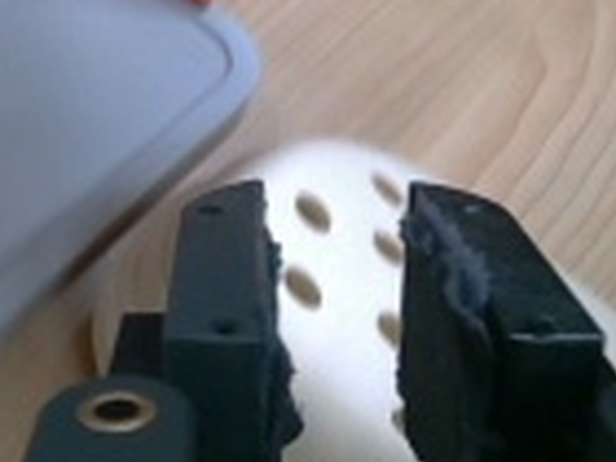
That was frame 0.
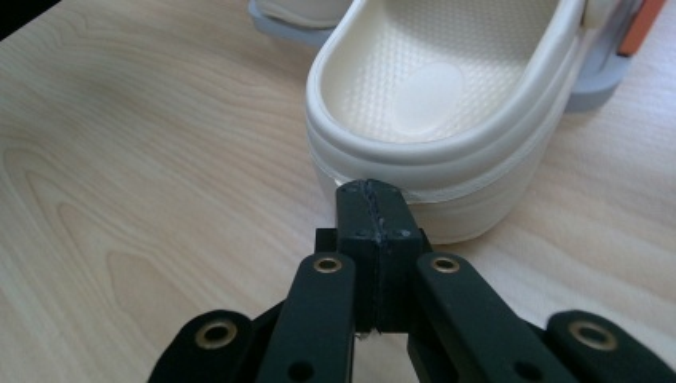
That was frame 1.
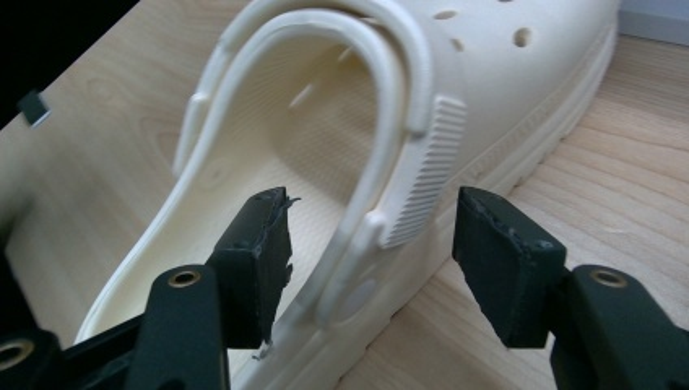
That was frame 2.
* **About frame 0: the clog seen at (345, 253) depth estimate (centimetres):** 21
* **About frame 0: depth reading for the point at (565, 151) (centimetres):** 35
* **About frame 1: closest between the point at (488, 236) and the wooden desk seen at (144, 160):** point at (488, 236)
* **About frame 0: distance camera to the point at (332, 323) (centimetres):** 20
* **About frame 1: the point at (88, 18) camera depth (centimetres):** 33
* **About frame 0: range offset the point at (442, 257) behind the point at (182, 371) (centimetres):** 2
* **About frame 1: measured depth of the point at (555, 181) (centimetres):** 15
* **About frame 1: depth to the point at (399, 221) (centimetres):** 8
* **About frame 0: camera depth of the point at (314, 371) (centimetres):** 19
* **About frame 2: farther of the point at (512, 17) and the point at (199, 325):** point at (512, 17)
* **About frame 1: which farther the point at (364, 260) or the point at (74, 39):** point at (74, 39)
